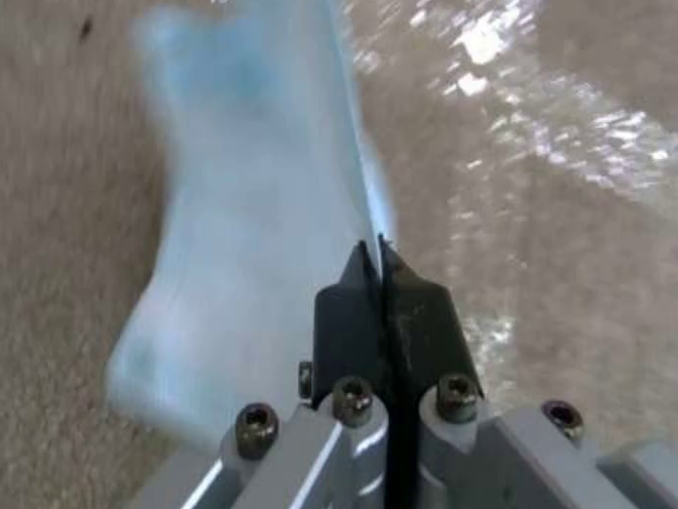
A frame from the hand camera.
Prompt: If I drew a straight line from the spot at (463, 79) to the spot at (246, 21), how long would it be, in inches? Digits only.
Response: 3.8

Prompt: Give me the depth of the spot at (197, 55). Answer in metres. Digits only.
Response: 0.172

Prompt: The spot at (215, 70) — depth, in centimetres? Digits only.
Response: 17.1

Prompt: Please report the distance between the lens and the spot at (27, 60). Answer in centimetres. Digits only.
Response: 15.6

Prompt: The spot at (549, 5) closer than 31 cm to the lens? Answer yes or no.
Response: Yes

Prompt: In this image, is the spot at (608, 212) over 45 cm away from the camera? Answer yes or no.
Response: No

